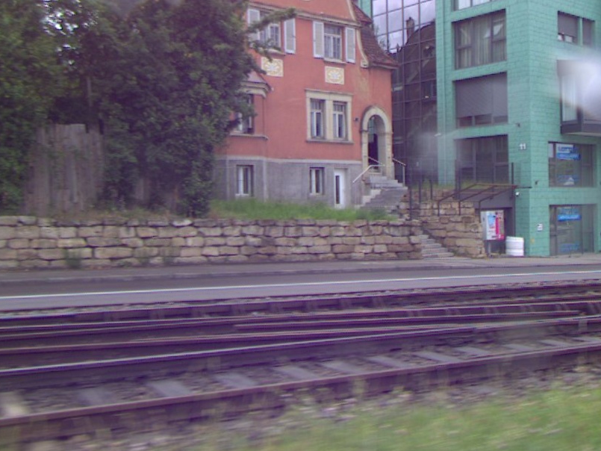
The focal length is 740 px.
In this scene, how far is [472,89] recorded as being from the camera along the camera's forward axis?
36.5 m

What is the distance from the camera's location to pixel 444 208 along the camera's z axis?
98.6 ft

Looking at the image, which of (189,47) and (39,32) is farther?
(189,47)

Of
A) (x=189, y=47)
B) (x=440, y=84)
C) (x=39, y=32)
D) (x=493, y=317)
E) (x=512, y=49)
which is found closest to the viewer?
(x=493, y=317)

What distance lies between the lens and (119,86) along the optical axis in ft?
67.7

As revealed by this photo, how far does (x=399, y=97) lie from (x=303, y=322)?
3952 cm

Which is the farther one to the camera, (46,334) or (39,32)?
(39,32)

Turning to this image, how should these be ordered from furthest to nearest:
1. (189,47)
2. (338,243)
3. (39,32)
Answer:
(338,243) > (189,47) > (39,32)

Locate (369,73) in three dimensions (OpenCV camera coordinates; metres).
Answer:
(3.16, -6.68, 33.43)

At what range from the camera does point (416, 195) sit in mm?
29567

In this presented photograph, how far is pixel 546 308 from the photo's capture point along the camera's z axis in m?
9.89

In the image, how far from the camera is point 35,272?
1757 cm

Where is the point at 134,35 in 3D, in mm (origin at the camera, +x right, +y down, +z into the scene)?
(-4490, -4943, 19772)

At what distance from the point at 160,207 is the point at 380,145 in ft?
48.4

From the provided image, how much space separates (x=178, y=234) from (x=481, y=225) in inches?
466

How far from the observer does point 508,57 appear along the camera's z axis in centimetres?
3448

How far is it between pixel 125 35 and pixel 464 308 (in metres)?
14.4

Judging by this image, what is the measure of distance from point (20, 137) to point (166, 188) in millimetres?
4546

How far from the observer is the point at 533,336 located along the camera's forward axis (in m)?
8.57

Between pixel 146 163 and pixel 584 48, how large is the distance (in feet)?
84.0

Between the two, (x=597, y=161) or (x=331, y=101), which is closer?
(x=331, y=101)

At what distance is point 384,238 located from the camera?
2465cm

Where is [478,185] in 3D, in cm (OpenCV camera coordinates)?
(803, -171, 3291)
